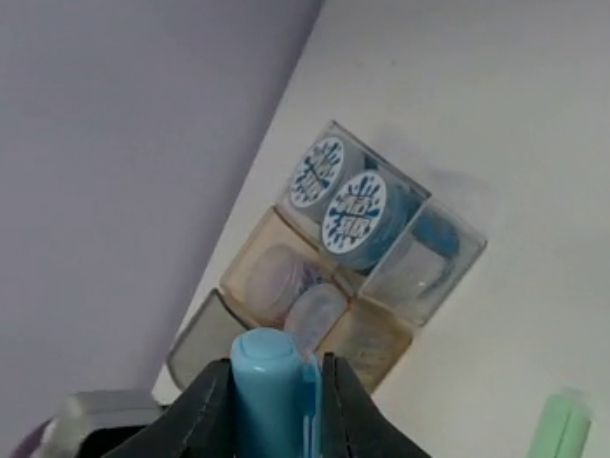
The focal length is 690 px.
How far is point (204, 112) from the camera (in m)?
0.745
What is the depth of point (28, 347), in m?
0.683
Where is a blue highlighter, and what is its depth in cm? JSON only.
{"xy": [276, 378], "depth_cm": 13.1}
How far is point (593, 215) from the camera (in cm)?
38.8
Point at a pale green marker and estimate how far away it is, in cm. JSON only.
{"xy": [555, 451], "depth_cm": 33.1}
